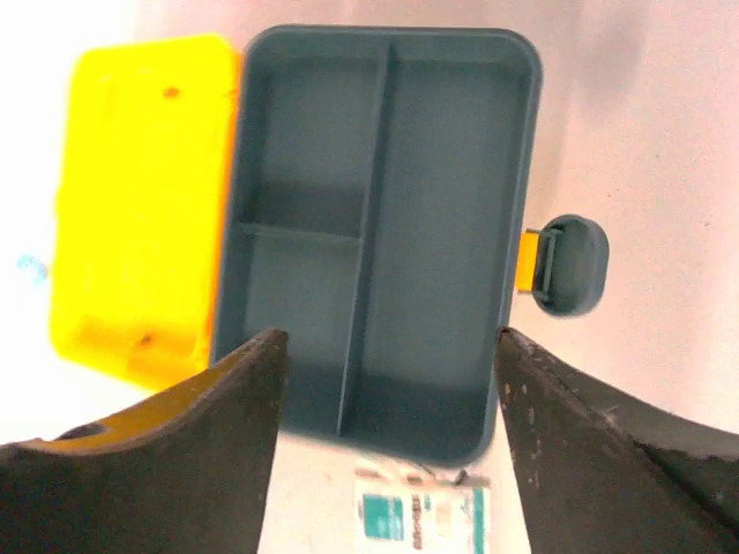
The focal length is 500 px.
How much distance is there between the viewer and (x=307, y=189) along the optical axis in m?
0.28

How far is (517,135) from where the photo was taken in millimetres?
250

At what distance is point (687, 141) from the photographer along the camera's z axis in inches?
12.66

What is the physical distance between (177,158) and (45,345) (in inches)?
10.13

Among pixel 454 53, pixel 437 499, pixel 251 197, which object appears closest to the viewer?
pixel 454 53

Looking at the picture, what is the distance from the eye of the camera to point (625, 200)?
333 mm

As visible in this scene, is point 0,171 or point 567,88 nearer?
point 567,88

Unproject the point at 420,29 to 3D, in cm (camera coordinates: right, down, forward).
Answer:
(2.6, -12.4, 24.7)

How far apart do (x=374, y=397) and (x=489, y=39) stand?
0.633 ft

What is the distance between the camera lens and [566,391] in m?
0.09

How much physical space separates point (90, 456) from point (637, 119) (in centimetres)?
37.1

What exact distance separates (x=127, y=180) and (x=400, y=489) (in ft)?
0.99

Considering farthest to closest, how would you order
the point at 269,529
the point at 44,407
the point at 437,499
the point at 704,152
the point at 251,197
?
the point at 44,407 > the point at 269,529 > the point at 437,499 > the point at 704,152 > the point at 251,197

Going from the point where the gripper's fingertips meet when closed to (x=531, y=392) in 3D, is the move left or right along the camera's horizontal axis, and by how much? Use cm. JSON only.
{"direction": "right", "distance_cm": 3.0}

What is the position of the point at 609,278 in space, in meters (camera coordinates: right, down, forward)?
(0.166, 0.001, 0.336)

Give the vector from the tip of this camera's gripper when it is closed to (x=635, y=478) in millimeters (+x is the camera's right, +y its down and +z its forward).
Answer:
(28, 8, -88)

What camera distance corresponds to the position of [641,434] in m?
0.07

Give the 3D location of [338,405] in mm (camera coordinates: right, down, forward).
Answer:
(-16, 67, 260)

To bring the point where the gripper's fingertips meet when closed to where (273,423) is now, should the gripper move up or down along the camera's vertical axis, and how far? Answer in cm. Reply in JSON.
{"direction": "down", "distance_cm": 2.0}

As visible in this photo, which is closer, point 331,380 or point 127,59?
point 331,380

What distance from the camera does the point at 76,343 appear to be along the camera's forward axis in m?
0.36

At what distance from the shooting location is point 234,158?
0.900 feet

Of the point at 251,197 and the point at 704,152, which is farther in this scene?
the point at 704,152

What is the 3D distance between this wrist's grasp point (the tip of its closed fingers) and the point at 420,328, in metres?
0.12

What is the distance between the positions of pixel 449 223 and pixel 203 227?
167 mm

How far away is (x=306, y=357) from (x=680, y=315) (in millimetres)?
250

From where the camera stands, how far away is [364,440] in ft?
0.83
